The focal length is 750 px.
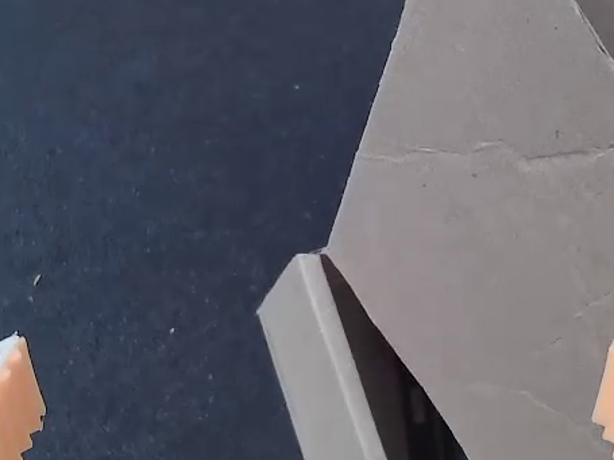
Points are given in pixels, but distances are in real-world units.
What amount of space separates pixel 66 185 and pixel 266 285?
0.09m

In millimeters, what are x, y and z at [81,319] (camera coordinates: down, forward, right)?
(33, 267, -85)

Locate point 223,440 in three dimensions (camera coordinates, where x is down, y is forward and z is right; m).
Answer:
(0.077, 0.264, -0.031)

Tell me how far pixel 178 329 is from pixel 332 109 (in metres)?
0.12

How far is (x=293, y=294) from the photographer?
0.690 ft

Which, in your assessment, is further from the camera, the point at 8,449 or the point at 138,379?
the point at 138,379

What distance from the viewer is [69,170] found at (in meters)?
0.28

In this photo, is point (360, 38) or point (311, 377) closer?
point (311, 377)

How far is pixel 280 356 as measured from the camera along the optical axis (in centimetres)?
25.3

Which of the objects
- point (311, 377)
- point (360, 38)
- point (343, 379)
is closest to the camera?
point (343, 379)

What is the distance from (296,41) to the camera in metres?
0.32

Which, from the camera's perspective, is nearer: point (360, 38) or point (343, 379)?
point (343, 379)

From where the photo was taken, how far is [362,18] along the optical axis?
0.34 m

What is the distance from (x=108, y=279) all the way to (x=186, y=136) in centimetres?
6.7

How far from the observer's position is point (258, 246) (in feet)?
0.95

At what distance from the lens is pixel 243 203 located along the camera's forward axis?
0.29m

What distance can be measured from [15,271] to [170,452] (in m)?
0.09

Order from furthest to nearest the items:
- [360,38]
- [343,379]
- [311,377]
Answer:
[360,38]
[311,377]
[343,379]

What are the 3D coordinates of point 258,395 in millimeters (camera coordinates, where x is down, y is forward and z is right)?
(62, 272, -18)

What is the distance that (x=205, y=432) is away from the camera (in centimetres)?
26.4

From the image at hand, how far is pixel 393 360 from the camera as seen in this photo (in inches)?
7.69

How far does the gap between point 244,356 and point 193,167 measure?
78 millimetres

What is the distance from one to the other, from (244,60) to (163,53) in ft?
0.12
